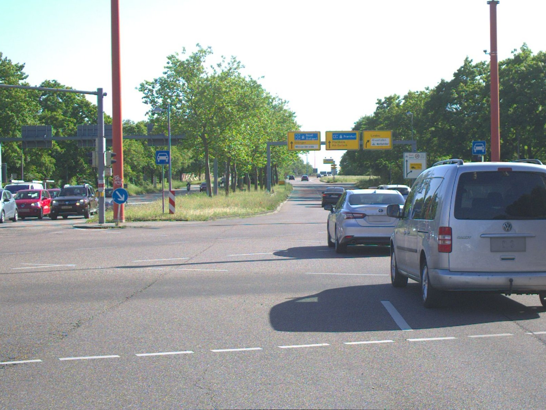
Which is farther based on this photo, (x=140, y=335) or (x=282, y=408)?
(x=140, y=335)

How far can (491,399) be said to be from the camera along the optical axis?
28.3 ft

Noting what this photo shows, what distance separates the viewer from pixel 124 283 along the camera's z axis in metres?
18.3

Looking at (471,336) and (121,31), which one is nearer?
(471,336)

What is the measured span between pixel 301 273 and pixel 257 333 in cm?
799

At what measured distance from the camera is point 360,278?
763 inches

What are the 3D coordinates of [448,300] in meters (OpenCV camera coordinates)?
(2.10, 1.14, 13.97)

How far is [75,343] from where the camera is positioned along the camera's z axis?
38.0ft

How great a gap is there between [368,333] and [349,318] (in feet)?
4.81

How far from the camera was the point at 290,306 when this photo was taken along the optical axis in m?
15.0

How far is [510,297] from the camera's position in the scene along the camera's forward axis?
1398 cm

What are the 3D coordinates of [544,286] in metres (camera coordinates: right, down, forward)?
(3.10, 0.92, 13.31)

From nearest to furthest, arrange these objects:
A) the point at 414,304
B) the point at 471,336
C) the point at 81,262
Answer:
the point at 471,336 → the point at 414,304 → the point at 81,262

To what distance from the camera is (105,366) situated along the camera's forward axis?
10300 millimetres

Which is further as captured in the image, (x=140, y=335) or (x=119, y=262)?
(x=119, y=262)

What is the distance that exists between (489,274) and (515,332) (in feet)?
3.69

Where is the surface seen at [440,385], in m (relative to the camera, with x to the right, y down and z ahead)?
(1.32, 1.42, 9.26)

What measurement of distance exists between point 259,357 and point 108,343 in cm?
175

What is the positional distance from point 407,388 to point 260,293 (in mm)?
7636

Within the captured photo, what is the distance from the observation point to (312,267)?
2199cm

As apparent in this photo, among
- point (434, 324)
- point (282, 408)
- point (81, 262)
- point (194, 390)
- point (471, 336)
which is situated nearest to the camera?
point (282, 408)

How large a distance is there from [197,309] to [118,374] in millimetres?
4767

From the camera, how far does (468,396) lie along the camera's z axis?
885 centimetres
